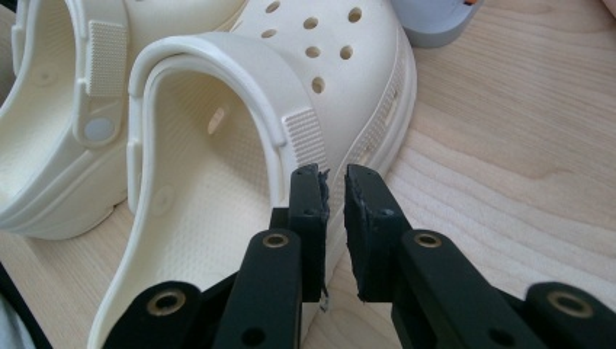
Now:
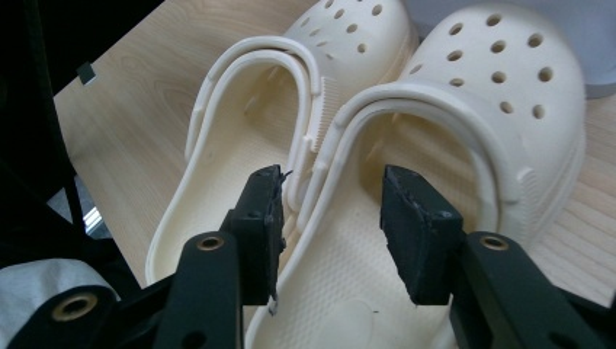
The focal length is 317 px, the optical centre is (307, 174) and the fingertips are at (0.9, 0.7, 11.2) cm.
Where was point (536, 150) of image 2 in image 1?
[341, 90]
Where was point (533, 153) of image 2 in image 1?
[337, 93]
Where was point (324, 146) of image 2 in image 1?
[132, 119]
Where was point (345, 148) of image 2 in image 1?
[148, 118]
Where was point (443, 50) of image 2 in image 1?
[264, 2]
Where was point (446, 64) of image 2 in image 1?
[264, 17]
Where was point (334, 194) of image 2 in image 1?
[158, 168]
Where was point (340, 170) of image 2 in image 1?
[153, 143]
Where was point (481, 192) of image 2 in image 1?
[262, 142]
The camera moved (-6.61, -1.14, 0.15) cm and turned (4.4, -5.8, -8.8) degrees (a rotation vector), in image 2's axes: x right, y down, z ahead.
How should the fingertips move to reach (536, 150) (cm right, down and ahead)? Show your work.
Same point in image 1: (341, 90)
Lens distortion: small
Corrected for the turn = (341, 90) rotated by (-4.4, 5.8, 8.8) degrees = (384, 123)
Shift in x = 384 - 536 = -152 px
Pixels from centre = 384 - 307 = 77 px
Depth = (focal length * move right - pixels from centre * move ahead) / shift = (317 * (-6.61) - 77 * 0.15) / (-152) = (-2095.37 - 11.55) / (-152) = -2106.92 / (-152) = 13.9 cm
Right of the camera ~ 10.2 cm
Down from the camera ~ -1.0 cm
From the fingertips = (right, down, depth) - fingertips = (10.2, -1.0, 13.9) - (0.9, 0.7, 11.2) = (9.3, -1.7, 2.7) cm
Would the fingertips close on that exact spot? no
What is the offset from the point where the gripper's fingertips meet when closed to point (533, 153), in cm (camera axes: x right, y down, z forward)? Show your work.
Same point in image 1: (337, 93)
Lens distortion: small
Corrected for the turn = (337, 93) rotated by (-4.4, 5.8, 8.8) degrees = (379, 125)
Shift in x = 379 - 533 = -154 px
Pixels from centre = 379 - 307 = 72 px
Depth = (focal length * move right - pixels from centre * move ahead) / shift = (317 * (-6.61) - 72 * 0.15) / (-154) = (-2095.37 - 10.8) / (-154) = -2106.17 / (-154) = 13.7 cm
Right of the camera = (x - centre x) * depth / focal length = (533 - 307) * 13.7 / 317 = 9.8 cm
Down from the camera = (y - centre y) * depth / focal length = (153 - 174) * 13.7 / 317 = -0.9 cm
From the fingertips = (right, down, depth) - fingertips = (9.8, -0.9, 13.7) - (0.9, 0.7, 11.2) = (8.9, -1.6, 2.5) cm
Would the fingertips close on that exact spot? no
